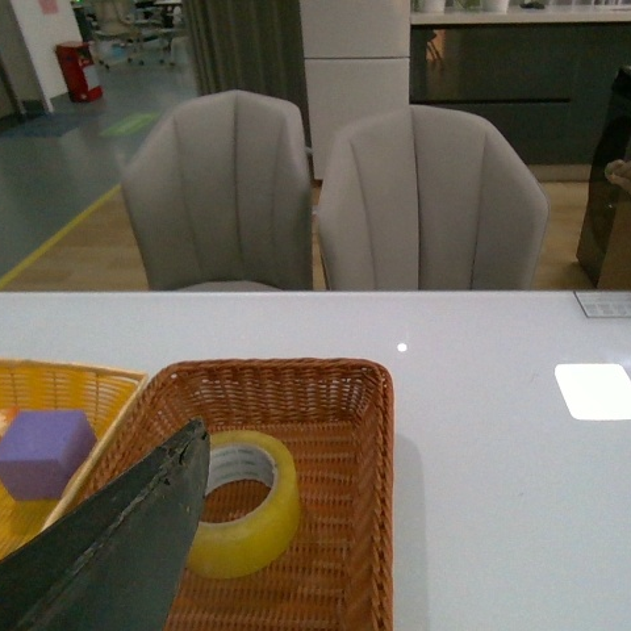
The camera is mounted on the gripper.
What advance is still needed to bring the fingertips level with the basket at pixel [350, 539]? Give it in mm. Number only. 215
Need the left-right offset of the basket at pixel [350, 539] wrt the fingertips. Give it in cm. left 3.6
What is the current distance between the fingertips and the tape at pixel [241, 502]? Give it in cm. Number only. 42.1
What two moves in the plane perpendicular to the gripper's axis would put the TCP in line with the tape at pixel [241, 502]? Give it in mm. left 137, down 309
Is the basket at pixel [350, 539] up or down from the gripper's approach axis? down
